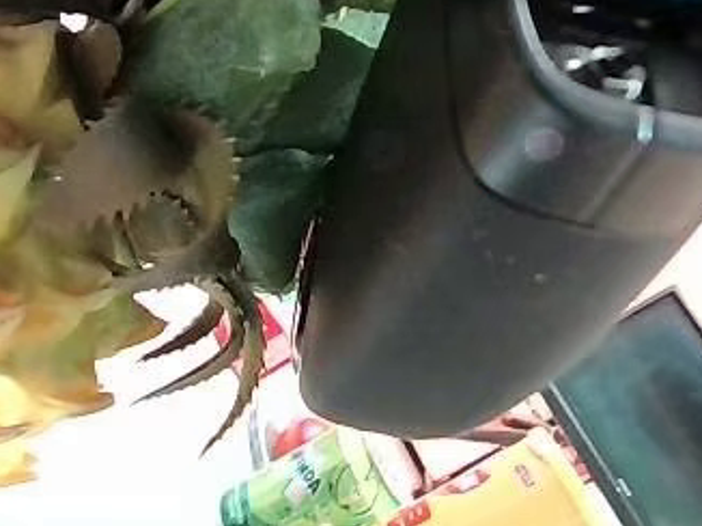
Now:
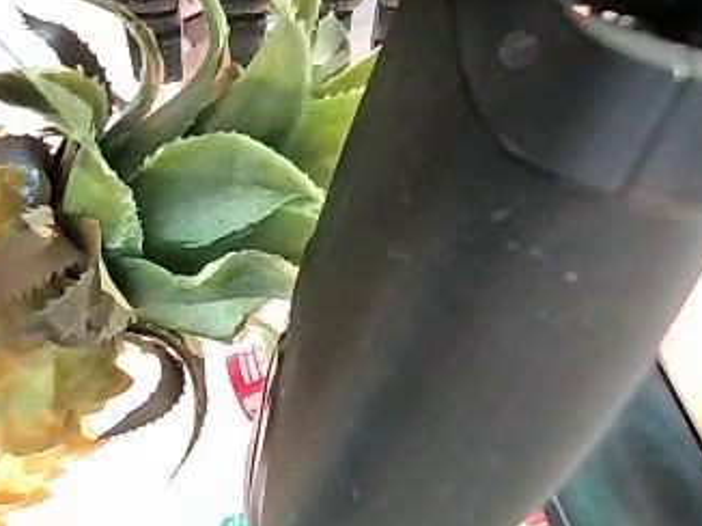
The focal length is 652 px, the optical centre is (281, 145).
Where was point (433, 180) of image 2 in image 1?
on the gripper
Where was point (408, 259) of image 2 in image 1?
on the gripper
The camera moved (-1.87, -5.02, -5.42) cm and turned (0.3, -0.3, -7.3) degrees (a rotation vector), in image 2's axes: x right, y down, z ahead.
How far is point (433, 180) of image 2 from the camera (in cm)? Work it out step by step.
In image 1: it moves with the camera, so can't triangulate
Estimated depth ≈ 5.8 cm
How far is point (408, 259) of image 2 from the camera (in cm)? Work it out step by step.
In image 1: it moves with the camera, so can't triangulate
Estimated depth ≈ 6.2 cm
